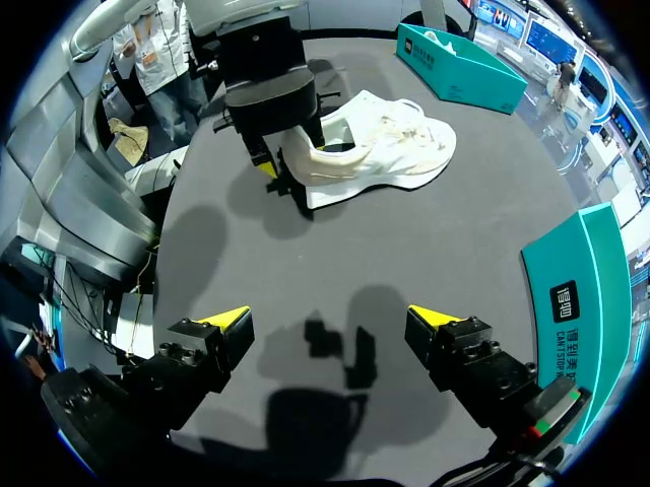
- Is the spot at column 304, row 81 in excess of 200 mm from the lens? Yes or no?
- No.
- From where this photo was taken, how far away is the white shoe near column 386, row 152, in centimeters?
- 25.1 cm.
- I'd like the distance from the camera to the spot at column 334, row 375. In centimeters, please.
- 21.0 cm.
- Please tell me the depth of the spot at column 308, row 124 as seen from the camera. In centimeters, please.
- 23.2 cm.
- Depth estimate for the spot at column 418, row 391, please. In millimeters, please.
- 193 mm.
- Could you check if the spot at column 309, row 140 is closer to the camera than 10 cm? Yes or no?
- No.
